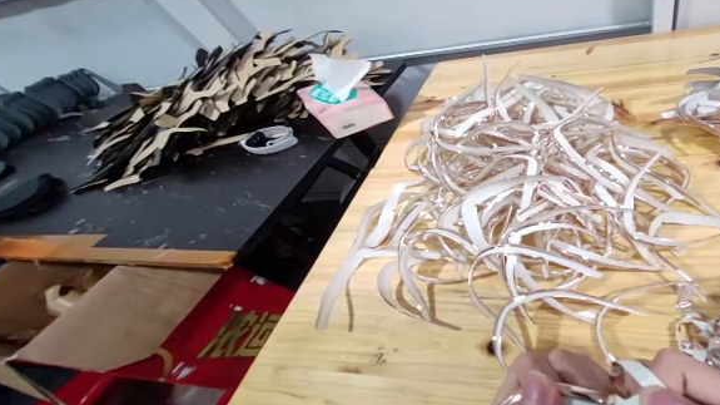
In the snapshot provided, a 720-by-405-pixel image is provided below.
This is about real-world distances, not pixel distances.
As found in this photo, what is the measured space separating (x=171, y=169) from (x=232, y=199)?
0.223m

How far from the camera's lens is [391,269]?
388 millimetres

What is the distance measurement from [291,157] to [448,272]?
0.367m

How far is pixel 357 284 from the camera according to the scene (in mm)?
421

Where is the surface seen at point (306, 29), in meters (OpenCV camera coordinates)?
(-0.090, -0.429, 0.816)

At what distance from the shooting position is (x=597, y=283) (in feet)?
0.950

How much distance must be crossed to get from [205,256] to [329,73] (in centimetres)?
35.2

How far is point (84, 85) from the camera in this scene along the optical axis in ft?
4.311

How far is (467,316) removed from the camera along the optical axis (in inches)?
13.00

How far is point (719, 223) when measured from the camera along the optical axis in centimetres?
26.5

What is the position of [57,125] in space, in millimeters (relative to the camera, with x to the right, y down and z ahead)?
(-637, -237, 1210)

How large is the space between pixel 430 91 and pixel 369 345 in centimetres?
53.5

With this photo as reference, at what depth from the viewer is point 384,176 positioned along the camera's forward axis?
0.559 metres

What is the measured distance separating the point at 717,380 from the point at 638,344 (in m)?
0.133

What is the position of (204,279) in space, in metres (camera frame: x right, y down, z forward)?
(-0.203, 0.147, 0.690)

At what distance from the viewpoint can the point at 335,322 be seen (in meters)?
0.399

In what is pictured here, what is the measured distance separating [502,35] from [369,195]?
0.531 metres

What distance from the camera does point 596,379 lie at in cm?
16.7
